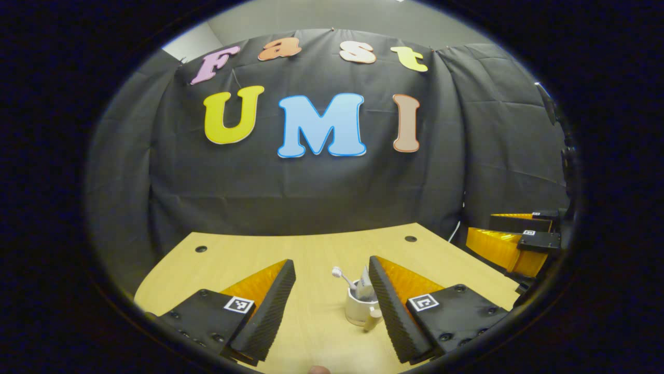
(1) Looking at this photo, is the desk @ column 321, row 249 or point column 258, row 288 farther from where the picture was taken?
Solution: Looks like the desk @ column 321, row 249.
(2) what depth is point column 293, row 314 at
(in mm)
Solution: Somewhere near 302 mm.
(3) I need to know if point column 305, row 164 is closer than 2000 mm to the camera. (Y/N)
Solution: Y
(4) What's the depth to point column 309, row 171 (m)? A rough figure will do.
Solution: About 0.71 m from the camera.
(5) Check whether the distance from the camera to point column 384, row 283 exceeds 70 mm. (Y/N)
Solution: Y
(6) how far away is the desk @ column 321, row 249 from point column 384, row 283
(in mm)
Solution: I get 582 mm.
